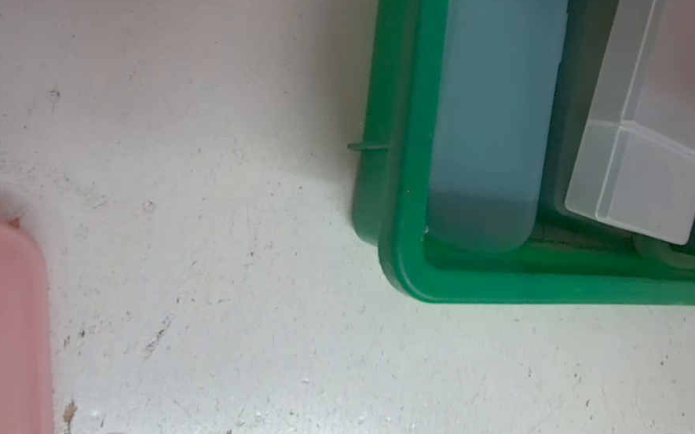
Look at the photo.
Along the camera's viewing axis, the spot at <645, 224> is 25 cm out.
Along the camera's viewing axis, the spot at <36, 250> is 18 cm out.
Along the camera's viewing axis, the spot at <206, 157> is 20 cm out.
Along the camera's viewing axis, the spot at <89, 392> is 19 cm out.
Along the camera's viewing axis, the spot at <466, 197> is 23 cm out.
Along the camera's viewing axis, the spot at <667, 167> is 25 cm out.
Looking through the camera, the spot at <382, 320> is about 24 cm away.
The 3D distance between the spot at <89, 392> and the spot at <645, 224> comes to 24 cm.
